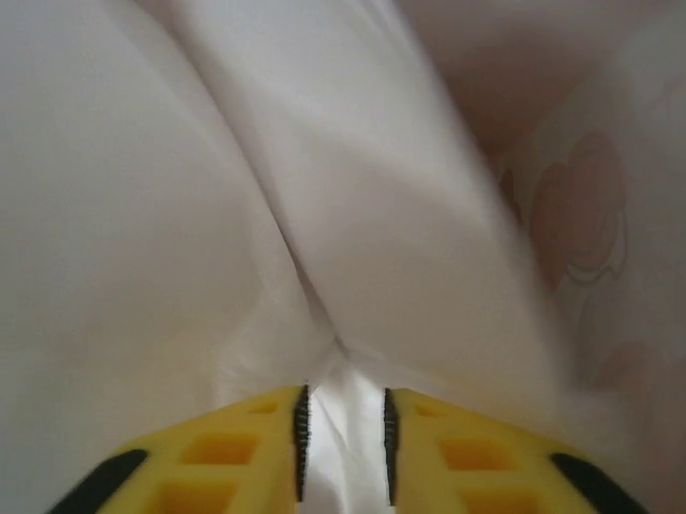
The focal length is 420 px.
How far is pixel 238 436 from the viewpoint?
2.81 inches

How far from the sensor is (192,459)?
0.068 m

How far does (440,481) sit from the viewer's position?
58mm

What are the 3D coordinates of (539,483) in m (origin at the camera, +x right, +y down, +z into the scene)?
(0.027, 0.031, 0.058)

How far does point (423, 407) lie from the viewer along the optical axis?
0.080m

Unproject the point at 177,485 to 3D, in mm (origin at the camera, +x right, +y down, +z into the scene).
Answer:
(-23, 32, 59)

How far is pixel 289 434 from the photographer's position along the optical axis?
0.075 m

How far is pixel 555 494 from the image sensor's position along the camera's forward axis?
5.5 cm

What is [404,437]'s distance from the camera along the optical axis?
0.074 m

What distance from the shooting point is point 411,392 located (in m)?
0.087

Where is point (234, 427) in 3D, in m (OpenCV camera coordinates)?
(-0.018, 0.029, 0.072)

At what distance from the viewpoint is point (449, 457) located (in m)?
0.071
